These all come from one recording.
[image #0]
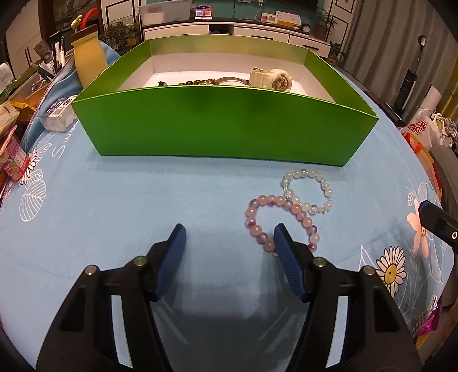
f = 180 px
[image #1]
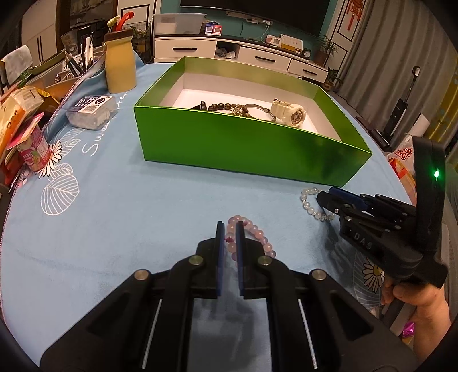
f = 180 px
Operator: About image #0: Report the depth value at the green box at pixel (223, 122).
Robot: The camera is separated from the green box at pixel (223, 122) by 5.0 in.
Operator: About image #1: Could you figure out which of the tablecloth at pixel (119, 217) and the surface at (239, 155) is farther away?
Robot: Looking at the tablecloth at pixel (119, 217) and the surface at (239, 155), the one further back is the surface at (239, 155).
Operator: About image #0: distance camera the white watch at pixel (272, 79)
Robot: Seen from the camera, the white watch at pixel (272, 79) lies at a depth of 7.9 in.
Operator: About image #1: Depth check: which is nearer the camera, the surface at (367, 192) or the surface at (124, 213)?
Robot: Of the surface at (367, 192) and the surface at (124, 213), the one in front from the camera's view is the surface at (124, 213).
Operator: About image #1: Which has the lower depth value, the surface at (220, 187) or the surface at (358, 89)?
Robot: Between the surface at (220, 187) and the surface at (358, 89), the one closer to the camera is the surface at (220, 187).
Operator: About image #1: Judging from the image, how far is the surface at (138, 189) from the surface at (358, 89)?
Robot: Between the surface at (138, 189) and the surface at (358, 89), the distance is 112.1 in.
